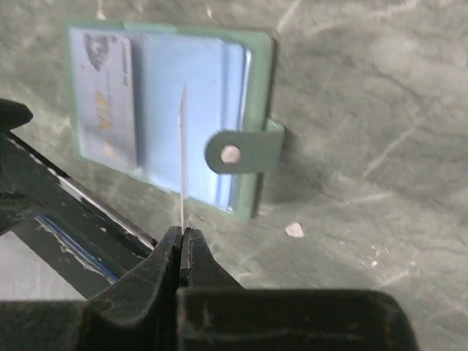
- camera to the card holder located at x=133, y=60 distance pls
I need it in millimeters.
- Somewhere near 223 mm.
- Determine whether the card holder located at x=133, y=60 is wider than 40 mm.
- Yep
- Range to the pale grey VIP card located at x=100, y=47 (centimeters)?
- About 23.6 cm.
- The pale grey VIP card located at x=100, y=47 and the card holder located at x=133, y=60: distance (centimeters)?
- It's about 2.9 cm.
